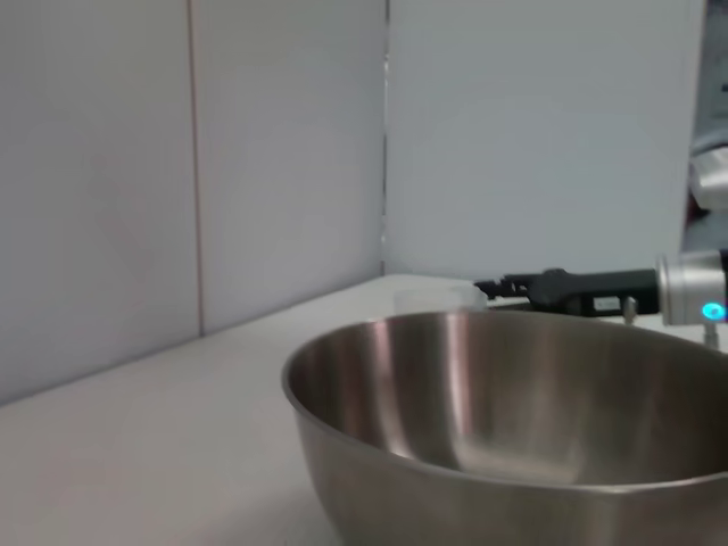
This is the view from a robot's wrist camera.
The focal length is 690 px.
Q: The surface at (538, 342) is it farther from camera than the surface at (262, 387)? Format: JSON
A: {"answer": false}
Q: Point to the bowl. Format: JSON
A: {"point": [512, 432]}
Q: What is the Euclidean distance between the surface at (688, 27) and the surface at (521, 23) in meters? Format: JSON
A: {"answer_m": 0.191}
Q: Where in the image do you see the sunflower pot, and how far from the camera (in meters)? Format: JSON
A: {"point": null, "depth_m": null}
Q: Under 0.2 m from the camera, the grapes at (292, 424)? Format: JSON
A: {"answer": null}
